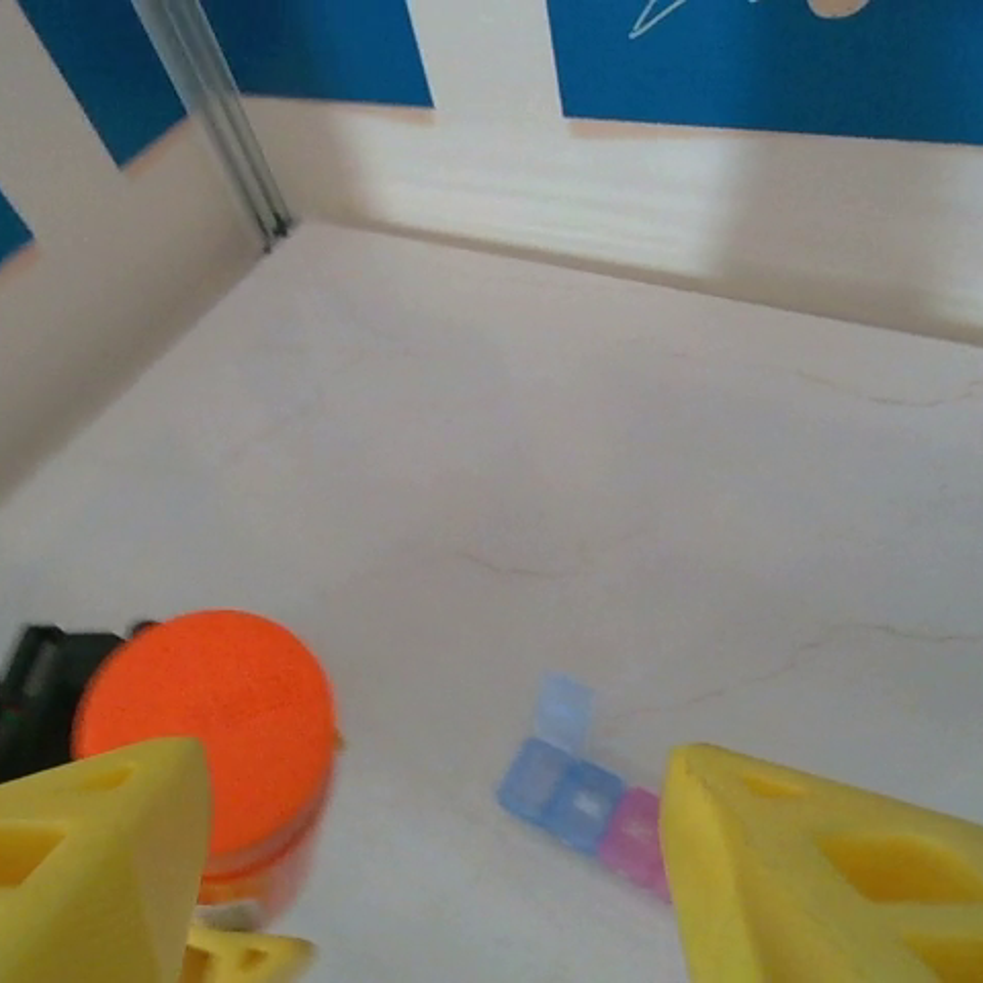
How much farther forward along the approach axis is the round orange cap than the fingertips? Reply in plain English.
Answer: Estimated 6.1 cm.
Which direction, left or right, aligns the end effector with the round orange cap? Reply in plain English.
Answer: It's left for the round orange cap.
